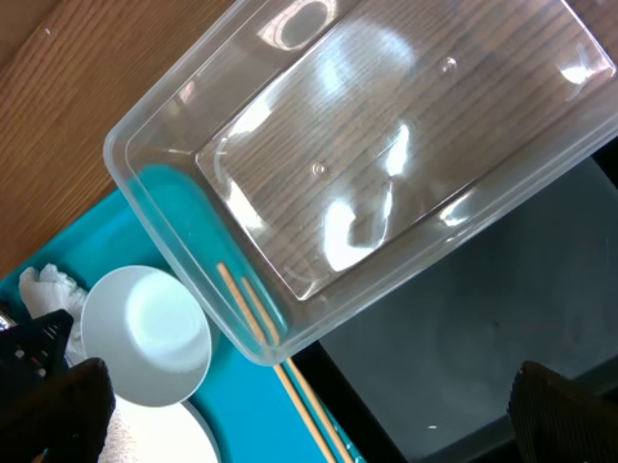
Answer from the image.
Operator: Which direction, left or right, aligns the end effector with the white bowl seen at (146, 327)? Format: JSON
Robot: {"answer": "left"}
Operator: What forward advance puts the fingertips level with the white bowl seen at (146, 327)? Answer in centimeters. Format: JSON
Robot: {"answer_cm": 24}
